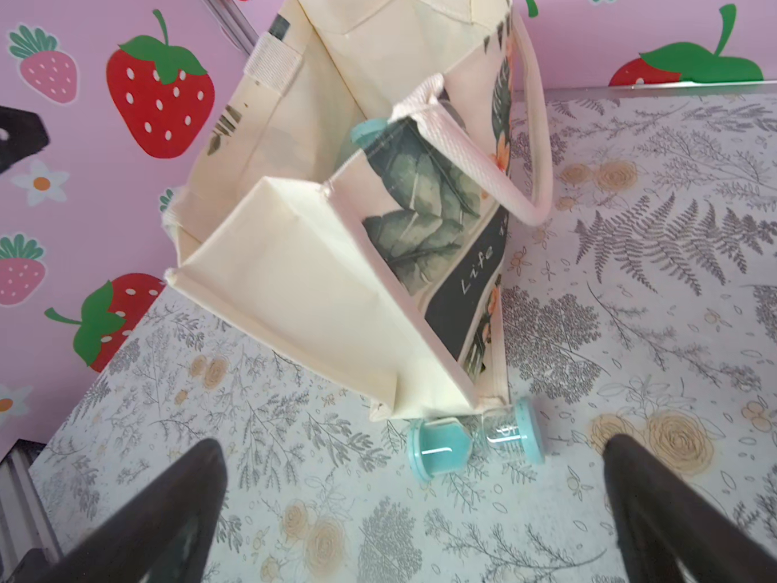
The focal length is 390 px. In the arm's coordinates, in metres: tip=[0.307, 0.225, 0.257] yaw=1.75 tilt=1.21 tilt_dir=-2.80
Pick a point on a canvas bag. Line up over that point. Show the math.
Canvas bag: pixel (347, 260)
Going straight down, the gripper lands at: (554, 554)
Offset right in the image ~ -0.059 m
Offset up in the image ~ 0.110 m
Image right, in the arm's axes = (cos(yaw), sin(yaw)) = (cos(1.75), sin(1.75)) = (-0.178, 0.984)
Image up, in the arm's axes = (-sin(yaw), cos(yaw)) = (-0.984, -0.178)
Move = offset right * image right + offset up * image up = -0.059 * (-0.178, 0.984) + 0.110 * (-0.984, -0.178) = (-0.098, -0.078) m
Target = tip + move = (0.307, 0.225) + (-0.098, -0.078) = (0.209, 0.147) m
Distance to move = sqrt((-0.098)**2 + (-0.078)**2) = 0.125 m
Lined up before the move (within 0.02 m)? 0.125 >= 0.02, so no
